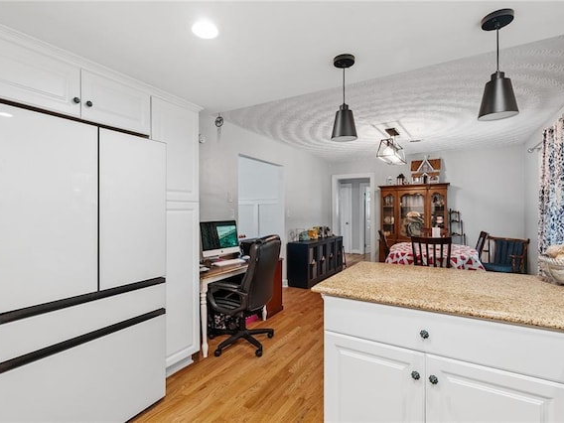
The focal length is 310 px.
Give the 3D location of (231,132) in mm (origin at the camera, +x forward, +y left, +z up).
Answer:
(3783, 628, 983)

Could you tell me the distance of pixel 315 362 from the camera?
2613 millimetres

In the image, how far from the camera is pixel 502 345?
1228 mm

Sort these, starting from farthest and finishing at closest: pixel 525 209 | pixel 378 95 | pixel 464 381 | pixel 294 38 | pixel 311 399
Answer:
pixel 525 209 → pixel 378 95 → pixel 311 399 → pixel 294 38 → pixel 464 381

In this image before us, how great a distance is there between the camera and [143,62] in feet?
6.14

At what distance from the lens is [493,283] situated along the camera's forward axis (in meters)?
1.67

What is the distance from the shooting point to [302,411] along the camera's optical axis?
6.51 ft

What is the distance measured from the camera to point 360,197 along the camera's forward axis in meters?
8.78

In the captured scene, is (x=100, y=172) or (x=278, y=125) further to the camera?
(x=278, y=125)

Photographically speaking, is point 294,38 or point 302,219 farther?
point 302,219

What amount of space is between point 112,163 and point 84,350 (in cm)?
104

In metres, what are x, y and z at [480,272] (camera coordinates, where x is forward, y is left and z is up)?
(1.98, -1.25, -0.39)

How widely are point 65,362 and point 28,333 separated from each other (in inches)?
9.9

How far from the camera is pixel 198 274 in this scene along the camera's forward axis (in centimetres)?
262

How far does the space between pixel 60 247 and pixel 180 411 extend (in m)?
1.28

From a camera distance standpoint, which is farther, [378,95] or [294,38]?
[378,95]

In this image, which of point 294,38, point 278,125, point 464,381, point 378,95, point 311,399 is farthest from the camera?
point 278,125

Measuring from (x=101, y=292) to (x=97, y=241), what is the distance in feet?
0.95

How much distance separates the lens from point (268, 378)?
237 centimetres

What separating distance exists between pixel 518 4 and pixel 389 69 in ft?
2.35

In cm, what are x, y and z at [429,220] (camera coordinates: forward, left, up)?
(562, -266, -17)

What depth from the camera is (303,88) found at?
7.67ft

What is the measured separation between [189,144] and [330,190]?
4.72 meters
